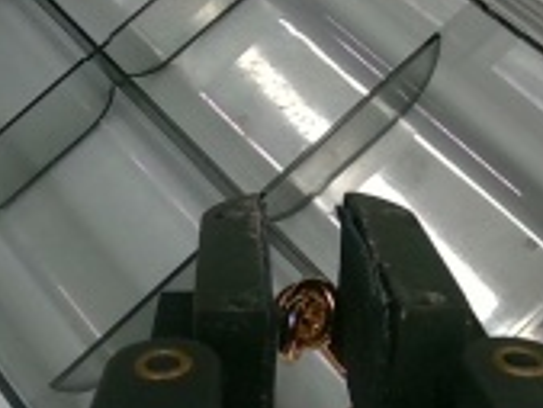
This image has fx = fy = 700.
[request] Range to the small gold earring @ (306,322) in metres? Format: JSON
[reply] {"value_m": 0.091}
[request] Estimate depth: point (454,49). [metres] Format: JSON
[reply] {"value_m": 0.186}
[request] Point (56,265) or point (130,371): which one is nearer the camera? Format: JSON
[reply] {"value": "point (130,371)"}
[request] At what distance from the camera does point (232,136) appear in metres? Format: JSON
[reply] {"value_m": 0.188}
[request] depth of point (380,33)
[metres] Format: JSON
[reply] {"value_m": 0.191}
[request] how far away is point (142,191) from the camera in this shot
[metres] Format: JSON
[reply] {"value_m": 0.187}
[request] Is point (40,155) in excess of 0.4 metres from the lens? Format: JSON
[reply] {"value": false}
